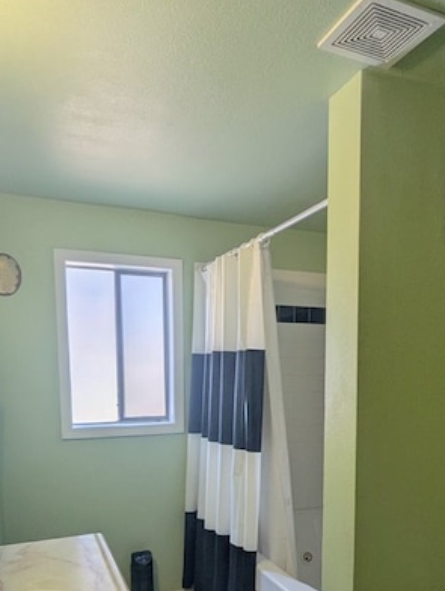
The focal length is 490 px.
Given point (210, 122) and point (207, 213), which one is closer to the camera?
point (210, 122)

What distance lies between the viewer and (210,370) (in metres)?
2.77

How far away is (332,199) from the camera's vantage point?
68.3 inches

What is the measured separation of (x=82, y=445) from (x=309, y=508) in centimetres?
137

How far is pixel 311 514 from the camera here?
2616 mm

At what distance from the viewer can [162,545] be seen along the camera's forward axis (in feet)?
9.07

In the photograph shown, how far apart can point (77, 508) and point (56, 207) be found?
1655 millimetres

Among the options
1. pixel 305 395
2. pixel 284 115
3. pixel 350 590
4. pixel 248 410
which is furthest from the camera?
pixel 305 395

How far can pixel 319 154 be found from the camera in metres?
2.25

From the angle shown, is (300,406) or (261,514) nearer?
(261,514)

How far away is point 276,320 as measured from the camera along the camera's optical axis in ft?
8.61

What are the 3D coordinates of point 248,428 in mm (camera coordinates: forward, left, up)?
(2324, -131, -673)

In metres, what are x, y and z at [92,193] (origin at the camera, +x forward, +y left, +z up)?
(2.82, 0.65, 0.46)

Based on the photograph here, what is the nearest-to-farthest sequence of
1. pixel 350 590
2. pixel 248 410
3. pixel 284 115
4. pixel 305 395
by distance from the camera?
pixel 350 590 → pixel 284 115 → pixel 248 410 → pixel 305 395

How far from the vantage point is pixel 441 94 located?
1757 mm

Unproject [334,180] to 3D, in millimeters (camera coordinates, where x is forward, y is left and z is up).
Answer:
(1742, -379, 346)

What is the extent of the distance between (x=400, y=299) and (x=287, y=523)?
131 centimetres

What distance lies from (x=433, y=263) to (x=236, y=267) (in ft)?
3.88

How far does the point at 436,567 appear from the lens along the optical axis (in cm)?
148

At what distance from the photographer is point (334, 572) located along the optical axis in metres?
1.47

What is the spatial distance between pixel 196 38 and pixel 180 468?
2201 millimetres

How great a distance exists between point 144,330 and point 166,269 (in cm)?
39

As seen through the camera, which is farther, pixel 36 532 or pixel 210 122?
pixel 36 532
